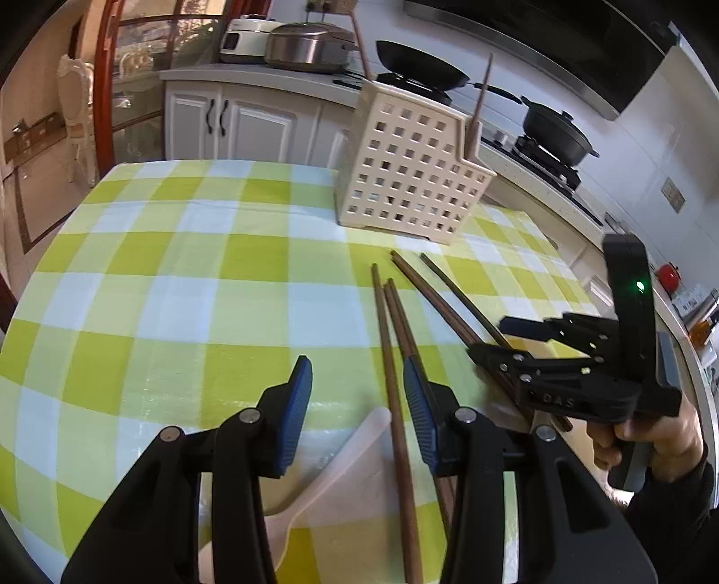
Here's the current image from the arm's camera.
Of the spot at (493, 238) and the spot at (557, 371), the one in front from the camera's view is the spot at (557, 371).
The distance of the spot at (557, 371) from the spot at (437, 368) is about 90 mm.
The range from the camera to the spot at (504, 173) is 484 mm.
